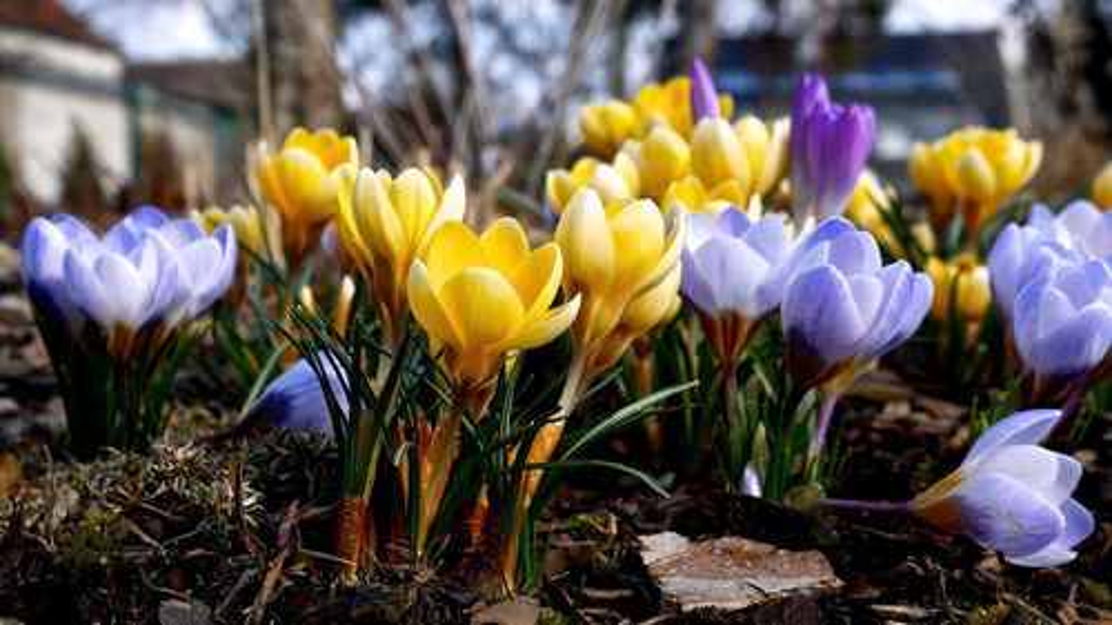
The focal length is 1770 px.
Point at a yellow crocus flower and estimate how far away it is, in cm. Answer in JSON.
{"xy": [612, 261], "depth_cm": 40.4}
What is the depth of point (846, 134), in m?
0.53
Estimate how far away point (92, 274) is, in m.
0.47
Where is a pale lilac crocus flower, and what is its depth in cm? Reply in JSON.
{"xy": [1006, 494], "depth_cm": 42.1}
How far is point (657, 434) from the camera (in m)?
0.52
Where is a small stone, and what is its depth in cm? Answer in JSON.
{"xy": [732, 572], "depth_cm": 44.4}
